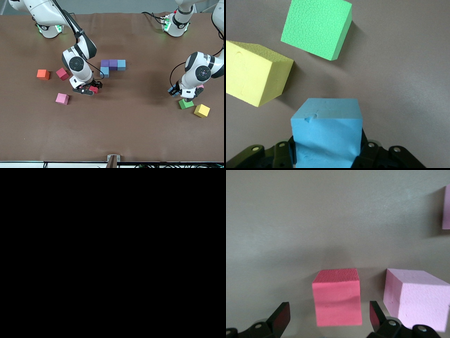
I want to know the distance between the gripper fingertips and the pink cube seen at [416, 298]. Answer: 10.5 centimeters
